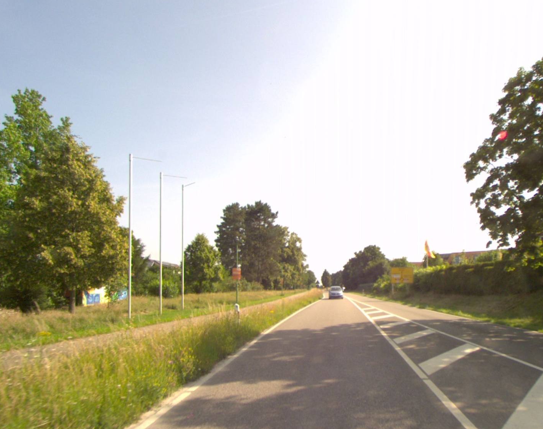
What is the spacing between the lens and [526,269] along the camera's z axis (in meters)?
16.2

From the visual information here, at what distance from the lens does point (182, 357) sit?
233 inches

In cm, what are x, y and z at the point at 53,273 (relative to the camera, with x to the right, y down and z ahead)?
(-893, 265, 1616)

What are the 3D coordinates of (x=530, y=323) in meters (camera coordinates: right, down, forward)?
(10.86, 4.38, 12.53)

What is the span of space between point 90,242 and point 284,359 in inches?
528

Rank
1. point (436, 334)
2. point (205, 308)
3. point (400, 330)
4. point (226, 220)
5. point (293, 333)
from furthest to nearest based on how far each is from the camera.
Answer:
point (226, 220), point (205, 308), point (293, 333), point (400, 330), point (436, 334)

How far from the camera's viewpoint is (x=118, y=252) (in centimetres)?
1830

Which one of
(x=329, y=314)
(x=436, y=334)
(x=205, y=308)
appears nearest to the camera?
(x=436, y=334)

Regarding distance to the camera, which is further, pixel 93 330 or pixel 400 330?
pixel 93 330

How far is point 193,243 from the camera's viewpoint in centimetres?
4407

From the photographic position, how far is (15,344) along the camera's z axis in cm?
1074

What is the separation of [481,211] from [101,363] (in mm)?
15456

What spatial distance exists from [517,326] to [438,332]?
413 cm

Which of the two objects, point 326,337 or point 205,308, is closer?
point 326,337

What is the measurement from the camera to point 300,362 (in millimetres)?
7353

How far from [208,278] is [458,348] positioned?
36.6 meters

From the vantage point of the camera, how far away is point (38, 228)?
56.5 feet

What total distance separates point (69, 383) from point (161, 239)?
16727 millimetres

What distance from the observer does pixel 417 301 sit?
30363 millimetres

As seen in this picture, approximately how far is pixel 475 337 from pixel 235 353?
731 cm

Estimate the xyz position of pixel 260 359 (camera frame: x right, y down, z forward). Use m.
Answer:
(-0.25, 3.42, 7.97)

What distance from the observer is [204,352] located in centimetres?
718

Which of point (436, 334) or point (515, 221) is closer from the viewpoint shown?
point (436, 334)
